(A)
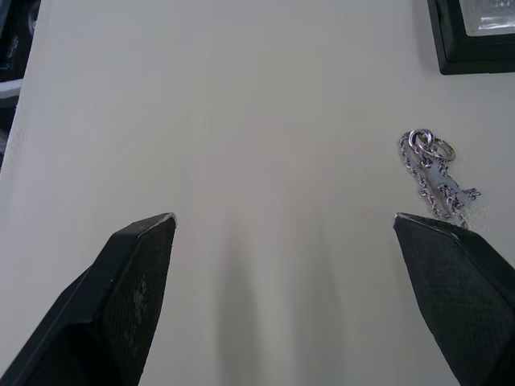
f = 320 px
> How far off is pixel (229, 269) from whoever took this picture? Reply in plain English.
The depth of pixel (229, 269) is 15.4 centimeters.
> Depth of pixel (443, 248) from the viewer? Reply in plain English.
Measured from the camera, pixel (443, 248) is 7.4 centimeters away.
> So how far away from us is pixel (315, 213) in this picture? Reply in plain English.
The estimated depth of pixel (315, 213) from the camera is 15.8 centimeters.
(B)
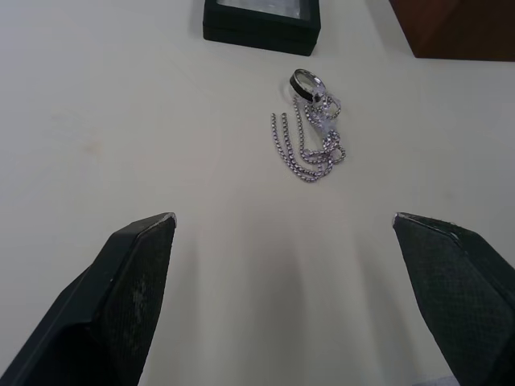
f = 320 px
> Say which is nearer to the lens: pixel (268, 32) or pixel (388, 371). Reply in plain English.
Checking pixel (268, 32) against pixel (388, 371), the one with less depth is pixel (388, 371).
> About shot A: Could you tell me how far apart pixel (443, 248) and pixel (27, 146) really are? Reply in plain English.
Measured in 3D, the distance from pixel (443, 248) to pixel (27, 146) is 24.5 centimeters.
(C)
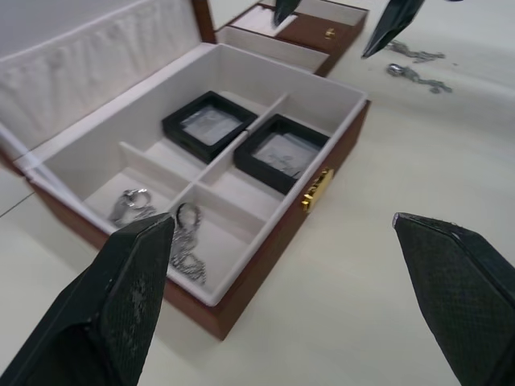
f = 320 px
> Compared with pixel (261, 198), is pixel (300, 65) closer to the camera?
No.
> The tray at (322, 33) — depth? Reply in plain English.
Along the camera's viewing axis, the tray at (322, 33) is 41.0 centimeters out.
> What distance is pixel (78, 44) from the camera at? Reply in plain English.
The distance from the camera to pixel (78, 44) is 23.9 centimeters.
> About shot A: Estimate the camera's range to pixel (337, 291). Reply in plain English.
The camera is separated from pixel (337, 291) by 14.1 centimeters.
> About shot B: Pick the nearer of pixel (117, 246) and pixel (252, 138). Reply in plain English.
In the comparison between pixel (117, 246) and pixel (252, 138), the closer to the camera is pixel (117, 246).
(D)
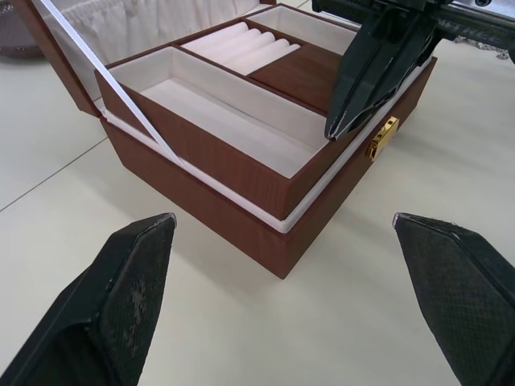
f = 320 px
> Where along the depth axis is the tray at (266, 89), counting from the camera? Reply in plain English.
The range from the camera to the tray at (266, 89) is 22.2 centimeters.
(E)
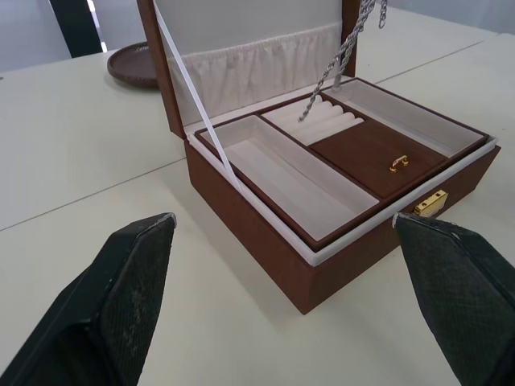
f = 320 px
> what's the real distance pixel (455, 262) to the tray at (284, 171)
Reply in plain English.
In the real scene, pixel (455, 262) and the tray at (284, 171) are separated by 20.8 centimeters, point to point.
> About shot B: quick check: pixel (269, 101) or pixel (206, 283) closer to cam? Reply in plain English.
Measured from the camera, the closer of pixel (269, 101) and pixel (206, 283) is pixel (206, 283).
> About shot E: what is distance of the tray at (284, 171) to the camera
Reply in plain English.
The estimated depth of the tray at (284, 171) from the camera is 27.5 centimeters.
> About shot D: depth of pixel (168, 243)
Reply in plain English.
The camera sees pixel (168, 243) at a depth of 9.7 centimeters.
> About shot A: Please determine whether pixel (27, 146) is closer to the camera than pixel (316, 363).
No.
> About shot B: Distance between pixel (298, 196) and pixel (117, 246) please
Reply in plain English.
The distance separating pixel (298, 196) and pixel (117, 246) is roughly 10.5 centimeters.
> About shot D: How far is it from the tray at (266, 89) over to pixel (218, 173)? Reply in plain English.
Taking depth into account, the tray at (266, 89) and pixel (218, 173) are 7.9 centimeters apart.
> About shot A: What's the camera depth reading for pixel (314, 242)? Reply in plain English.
From the lens, pixel (314, 242) is about 15.2 centimeters away.
